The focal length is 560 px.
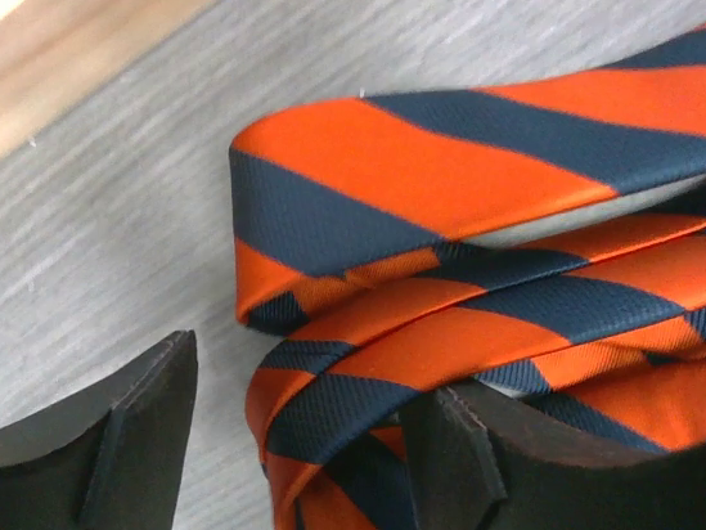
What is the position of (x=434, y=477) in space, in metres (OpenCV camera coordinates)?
(0.015, 0.039, 0.103)

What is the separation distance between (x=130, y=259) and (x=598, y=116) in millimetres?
128

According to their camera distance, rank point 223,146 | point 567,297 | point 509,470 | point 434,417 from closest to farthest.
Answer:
point 509,470
point 434,417
point 567,297
point 223,146

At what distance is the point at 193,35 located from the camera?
0.498 ft

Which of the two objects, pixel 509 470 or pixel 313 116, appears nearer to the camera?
pixel 509 470

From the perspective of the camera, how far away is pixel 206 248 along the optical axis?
156 millimetres

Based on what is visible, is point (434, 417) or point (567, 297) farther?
point (567, 297)

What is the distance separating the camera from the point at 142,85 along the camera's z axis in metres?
0.154

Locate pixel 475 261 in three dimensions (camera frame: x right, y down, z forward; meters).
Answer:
(0.030, -0.001, 0.140)

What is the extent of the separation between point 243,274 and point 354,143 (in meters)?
0.043

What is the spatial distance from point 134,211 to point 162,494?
0.083 metres

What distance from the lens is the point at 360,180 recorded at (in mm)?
138

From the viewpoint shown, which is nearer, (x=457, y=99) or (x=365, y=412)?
(x=365, y=412)

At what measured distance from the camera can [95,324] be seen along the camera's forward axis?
160mm

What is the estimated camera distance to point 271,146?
14.1cm

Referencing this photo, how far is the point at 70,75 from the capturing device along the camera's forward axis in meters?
0.140

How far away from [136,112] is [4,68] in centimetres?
3.8

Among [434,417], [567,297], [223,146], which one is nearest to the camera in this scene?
[434,417]

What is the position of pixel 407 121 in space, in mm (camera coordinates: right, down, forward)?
(13, -36, 141)

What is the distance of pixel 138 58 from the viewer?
15.3 centimetres

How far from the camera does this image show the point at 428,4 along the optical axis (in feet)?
0.489

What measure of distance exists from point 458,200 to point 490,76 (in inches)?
1.54

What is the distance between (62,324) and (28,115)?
0.200ft
